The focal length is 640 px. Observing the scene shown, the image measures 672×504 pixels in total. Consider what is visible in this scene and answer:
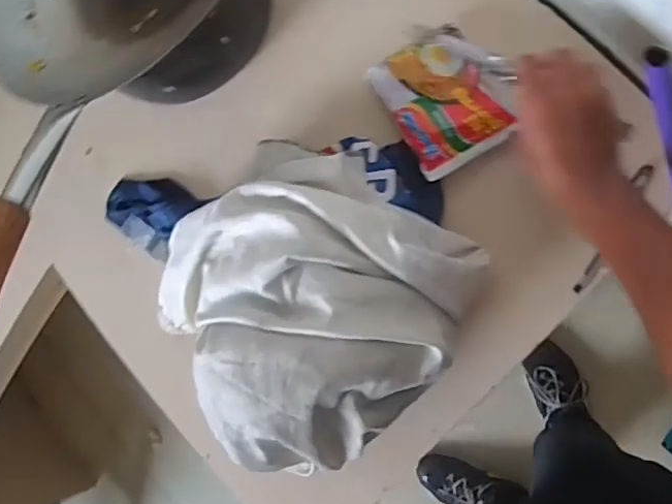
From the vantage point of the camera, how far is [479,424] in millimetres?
1286

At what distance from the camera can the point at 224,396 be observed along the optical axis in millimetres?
508

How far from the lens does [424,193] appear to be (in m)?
0.592

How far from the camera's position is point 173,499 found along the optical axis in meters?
1.485

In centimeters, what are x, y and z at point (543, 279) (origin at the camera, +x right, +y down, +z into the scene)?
(20.0, 2.5, 59.2)

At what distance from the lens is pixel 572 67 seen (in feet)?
1.560

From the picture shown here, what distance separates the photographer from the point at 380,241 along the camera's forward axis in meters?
0.494

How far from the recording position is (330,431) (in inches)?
20.36

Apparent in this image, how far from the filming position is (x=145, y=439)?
5.000 ft

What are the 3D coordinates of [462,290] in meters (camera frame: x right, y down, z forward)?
(0.105, 0.032, 0.521)

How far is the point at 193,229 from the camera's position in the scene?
0.561m
